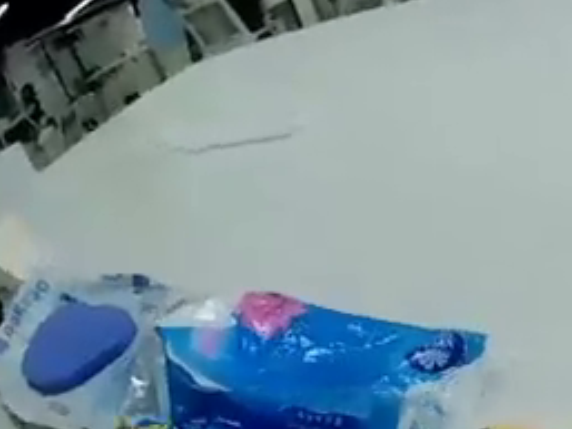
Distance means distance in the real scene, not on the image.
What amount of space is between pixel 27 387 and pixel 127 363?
0.319 ft

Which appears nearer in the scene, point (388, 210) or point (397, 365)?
point (397, 365)

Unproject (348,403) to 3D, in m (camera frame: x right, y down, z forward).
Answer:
(0.018, 0.055, 0.129)

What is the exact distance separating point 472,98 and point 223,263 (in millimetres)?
240

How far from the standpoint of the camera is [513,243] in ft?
0.69

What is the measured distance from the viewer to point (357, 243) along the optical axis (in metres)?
0.26

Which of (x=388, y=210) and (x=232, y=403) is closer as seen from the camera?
(x=232, y=403)

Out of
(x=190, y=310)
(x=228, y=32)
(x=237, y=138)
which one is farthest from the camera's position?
(x=228, y=32)

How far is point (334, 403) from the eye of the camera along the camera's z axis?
0.434ft

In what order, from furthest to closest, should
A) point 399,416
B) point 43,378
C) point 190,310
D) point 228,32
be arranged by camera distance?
point 228,32 → point 43,378 → point 190,310 → point 399,416

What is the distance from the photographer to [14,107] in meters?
4.78

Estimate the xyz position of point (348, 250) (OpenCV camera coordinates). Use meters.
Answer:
(0.035, 0.020, 0.263)

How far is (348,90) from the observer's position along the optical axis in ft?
1.66

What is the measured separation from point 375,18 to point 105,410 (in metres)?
0.83

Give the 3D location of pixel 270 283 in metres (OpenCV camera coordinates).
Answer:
(-0.009, 0.039, 0.267)

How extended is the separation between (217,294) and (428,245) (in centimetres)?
12.8

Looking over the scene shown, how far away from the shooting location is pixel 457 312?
19.2 cm

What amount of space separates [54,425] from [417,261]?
20.6 centimetres

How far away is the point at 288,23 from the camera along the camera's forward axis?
3.46m

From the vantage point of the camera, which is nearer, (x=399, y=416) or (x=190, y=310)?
(x=399, y=416)

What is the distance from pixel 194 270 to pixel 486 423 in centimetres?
21.9

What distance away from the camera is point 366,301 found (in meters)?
0.22

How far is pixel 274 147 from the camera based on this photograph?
17.42 inches
